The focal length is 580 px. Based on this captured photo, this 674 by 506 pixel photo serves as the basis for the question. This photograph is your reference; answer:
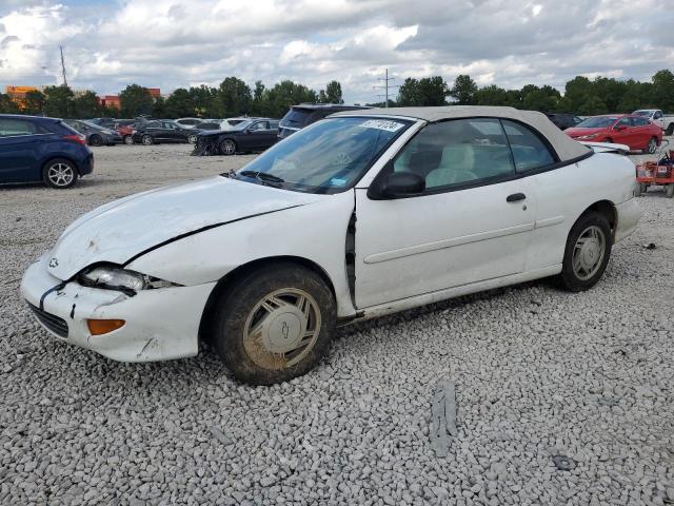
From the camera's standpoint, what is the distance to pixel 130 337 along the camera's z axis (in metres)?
2.92

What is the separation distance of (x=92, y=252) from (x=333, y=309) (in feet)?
4.54

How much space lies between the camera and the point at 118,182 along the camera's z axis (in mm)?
12953

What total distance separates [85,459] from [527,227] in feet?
10.4

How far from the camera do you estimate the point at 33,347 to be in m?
3.82

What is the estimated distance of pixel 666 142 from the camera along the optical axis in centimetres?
2516

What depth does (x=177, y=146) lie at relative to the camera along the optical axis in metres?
29.8

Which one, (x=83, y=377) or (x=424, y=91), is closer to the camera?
(x=83, y=377)

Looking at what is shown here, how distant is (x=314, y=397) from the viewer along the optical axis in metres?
3.21

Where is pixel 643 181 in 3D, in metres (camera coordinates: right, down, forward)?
(5.61, -1.30, 10.51)

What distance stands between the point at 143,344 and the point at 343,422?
1.11 metres

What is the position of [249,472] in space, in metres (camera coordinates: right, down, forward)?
(-0.40, 0.99, 2.60)

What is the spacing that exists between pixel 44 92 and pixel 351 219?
85.1 m

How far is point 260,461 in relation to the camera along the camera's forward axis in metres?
2.68

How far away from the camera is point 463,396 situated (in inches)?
126

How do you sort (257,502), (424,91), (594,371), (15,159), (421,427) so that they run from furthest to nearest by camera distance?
(424,91) > (15,159) > (594,371) > (421,427) > (257,502)

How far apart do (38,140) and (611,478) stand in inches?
453

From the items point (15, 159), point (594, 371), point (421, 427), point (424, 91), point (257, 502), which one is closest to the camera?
point (257, 502)

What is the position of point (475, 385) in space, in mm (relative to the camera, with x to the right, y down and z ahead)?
(804, 767, 3338)

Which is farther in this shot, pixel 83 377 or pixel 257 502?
pixel 83 377

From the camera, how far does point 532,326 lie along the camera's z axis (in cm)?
417

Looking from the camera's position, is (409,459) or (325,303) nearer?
(409,459)

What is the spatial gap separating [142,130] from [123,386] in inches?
1179
